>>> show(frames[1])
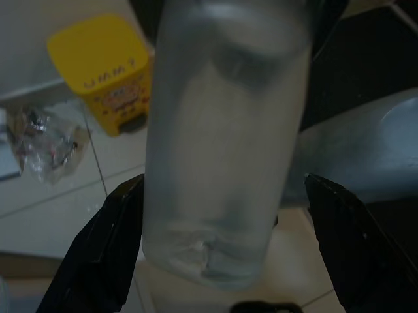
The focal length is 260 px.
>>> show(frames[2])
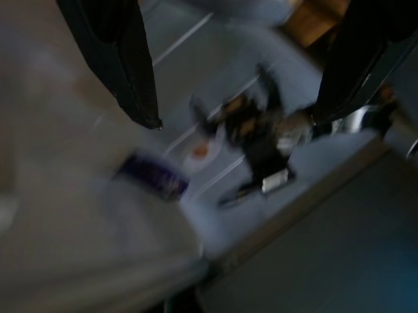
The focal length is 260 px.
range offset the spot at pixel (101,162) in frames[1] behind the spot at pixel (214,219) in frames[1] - 759 millimeters.
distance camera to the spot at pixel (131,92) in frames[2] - 81 millimeters.
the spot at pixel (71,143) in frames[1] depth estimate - 828 millimeters.
